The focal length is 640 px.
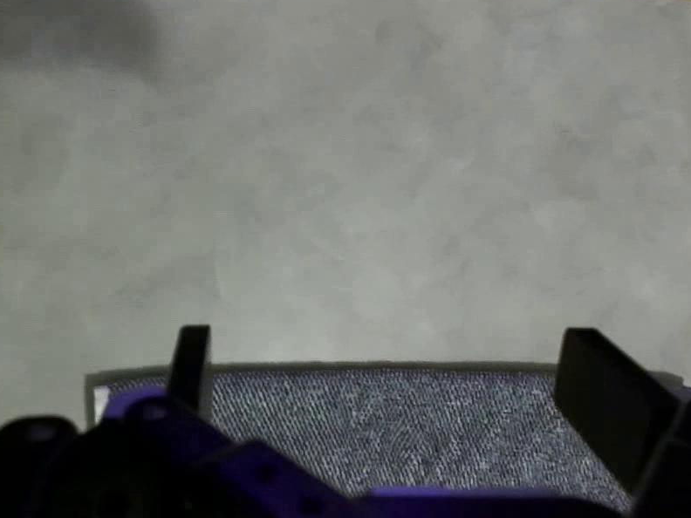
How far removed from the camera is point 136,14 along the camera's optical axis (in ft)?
1.251

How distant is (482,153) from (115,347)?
27.8 centimetres

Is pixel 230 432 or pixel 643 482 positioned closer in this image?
pixel 643 482

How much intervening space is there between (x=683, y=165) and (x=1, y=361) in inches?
19.52

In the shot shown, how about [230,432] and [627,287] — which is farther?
[627,287]

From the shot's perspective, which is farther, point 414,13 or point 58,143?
point 414,13

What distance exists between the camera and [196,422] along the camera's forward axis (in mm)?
109

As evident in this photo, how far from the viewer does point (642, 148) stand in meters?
0.499

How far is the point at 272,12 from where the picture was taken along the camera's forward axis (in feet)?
1.339

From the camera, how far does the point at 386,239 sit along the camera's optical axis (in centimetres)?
43.7

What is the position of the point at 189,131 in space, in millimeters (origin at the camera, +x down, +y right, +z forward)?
(-80, -97, 393)

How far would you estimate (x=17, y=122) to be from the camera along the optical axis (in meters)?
0.361

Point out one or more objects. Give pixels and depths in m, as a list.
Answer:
- towel (395,427): 0.429 m

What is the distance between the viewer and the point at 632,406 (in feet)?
0.446

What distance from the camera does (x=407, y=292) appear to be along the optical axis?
17.43 inches

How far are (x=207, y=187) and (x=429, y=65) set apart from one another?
17.2cm

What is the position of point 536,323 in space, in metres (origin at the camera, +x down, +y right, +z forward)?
(0.047, 0.135, 0.476)

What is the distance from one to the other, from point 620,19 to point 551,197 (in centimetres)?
13.7
